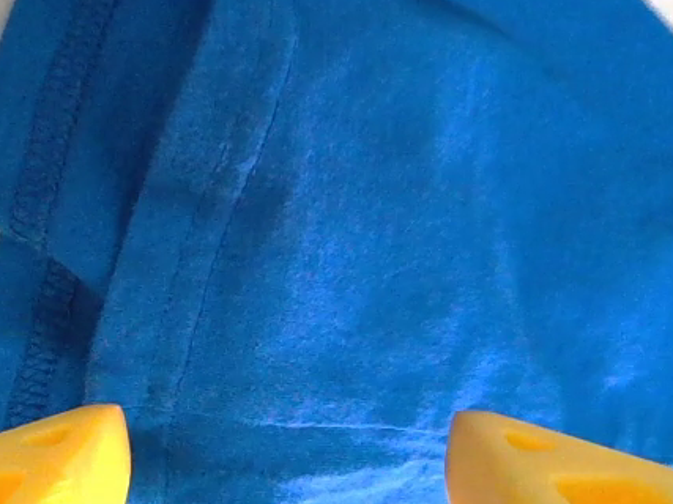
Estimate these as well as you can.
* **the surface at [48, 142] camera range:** 12.1 cm.
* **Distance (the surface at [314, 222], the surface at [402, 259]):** 2.8 cm.
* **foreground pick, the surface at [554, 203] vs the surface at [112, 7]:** The surface at [112, 7].
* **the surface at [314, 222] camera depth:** 14.2 cm.
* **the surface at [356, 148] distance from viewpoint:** 14.6 cm.
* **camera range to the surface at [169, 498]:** 13.7 cm.
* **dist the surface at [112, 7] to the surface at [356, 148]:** 6.2 cm.
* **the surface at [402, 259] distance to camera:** 15.8 cm.
